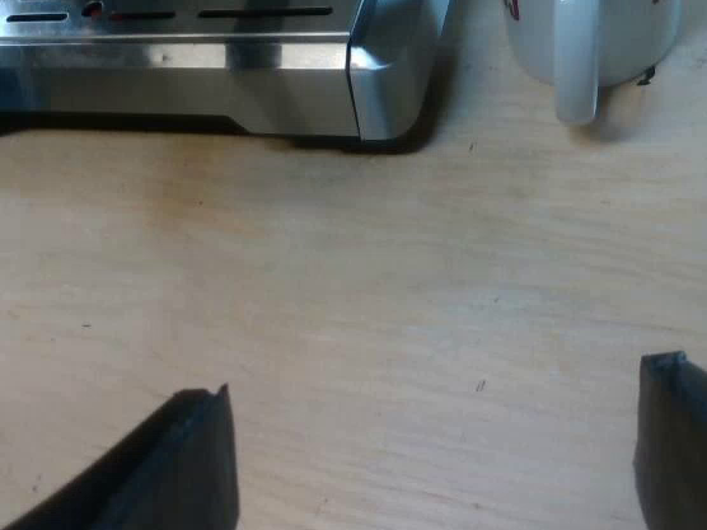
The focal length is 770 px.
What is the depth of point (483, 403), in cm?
29.5
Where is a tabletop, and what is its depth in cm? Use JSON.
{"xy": [446, 278], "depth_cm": 32.7}
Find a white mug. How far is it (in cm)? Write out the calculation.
Location: (623, 10)
Endpoints: (509, 29), (678, 29)
Size in pixels = 678 − 509 = 169 px
Physical size ≈ 7.7 cm
Depth = focal length × physical size / size in pixels = 770 × 7.7 / 169 = 35.1 cm
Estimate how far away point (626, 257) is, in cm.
31.5
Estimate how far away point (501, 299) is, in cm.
31.6
